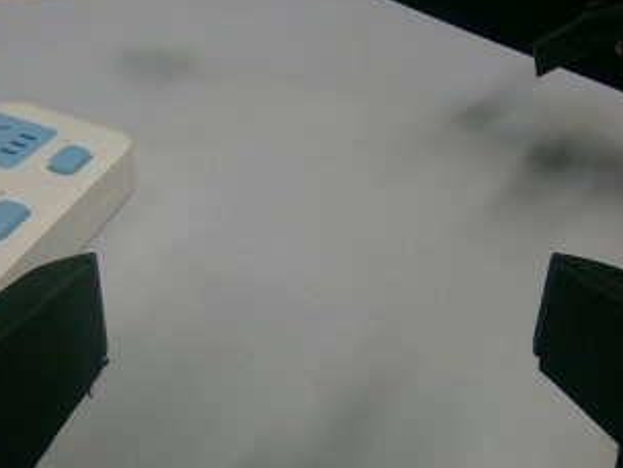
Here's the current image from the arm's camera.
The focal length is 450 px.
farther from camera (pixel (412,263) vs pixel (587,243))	Pixel (587,243)
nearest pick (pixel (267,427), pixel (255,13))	Pixel (267,427)
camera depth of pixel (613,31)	30.1 cm
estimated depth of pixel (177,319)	17.5 cm
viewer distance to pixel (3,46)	29.4 cm
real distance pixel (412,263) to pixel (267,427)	11.6 cm
